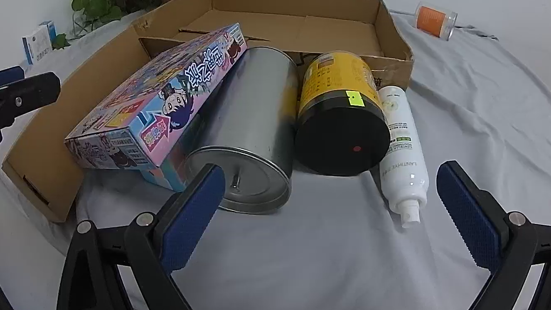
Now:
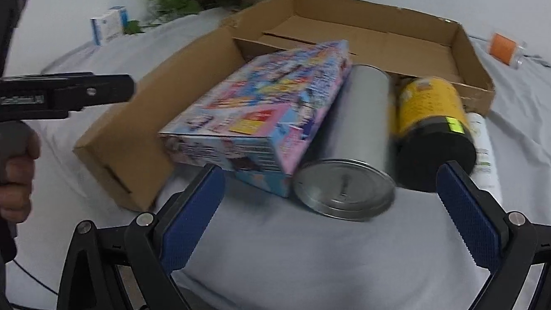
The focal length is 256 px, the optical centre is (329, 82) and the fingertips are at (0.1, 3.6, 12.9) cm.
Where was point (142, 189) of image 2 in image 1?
[58, 199]
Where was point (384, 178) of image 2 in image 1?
[268, 165]
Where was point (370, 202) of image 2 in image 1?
[269, 193]
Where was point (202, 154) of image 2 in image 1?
[94, 155]
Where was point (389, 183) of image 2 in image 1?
[277, 170]
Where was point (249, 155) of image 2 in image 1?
[121, 149]
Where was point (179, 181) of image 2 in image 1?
[95, 187]
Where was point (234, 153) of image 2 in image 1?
[111, 149]
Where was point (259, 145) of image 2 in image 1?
[123, 137]
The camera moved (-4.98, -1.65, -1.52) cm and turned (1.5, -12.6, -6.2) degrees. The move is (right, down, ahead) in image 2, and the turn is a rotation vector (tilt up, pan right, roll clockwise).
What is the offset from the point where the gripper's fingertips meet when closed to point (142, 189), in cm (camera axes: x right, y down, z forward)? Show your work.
Match in image 1: (58, 199)
Lens distortion: too large to triangulate
Depth by eye ≈ 15.6 cm
Right of the camera ≈ -15.5 cm
Down from the camera ≈ 8.9 cm
Offset = (right, down, depth) - fingertips = (-15.5, 8.9, 15.6) - (0.1, 3.6, 12.9) = (-15.6, 5.3, 2.7) cm
Is that point where the fingertips would close? no
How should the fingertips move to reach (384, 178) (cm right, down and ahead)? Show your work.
Match in image 1: (268, 165)
Lens distortion: too large to triangulate
Depth by eye ≈ 16.4 cm
Right of the camera ≈ 3.8 cm
Down from the camera ≈ 6.6 cm
Offset = (right, down, depth) - fingertips = (3.8, 6.6, 16.4) - (0.1, 3.6, 12.9) = (3.7, 3.0, 3.5) cm
Is that point where the fingertips would close? no
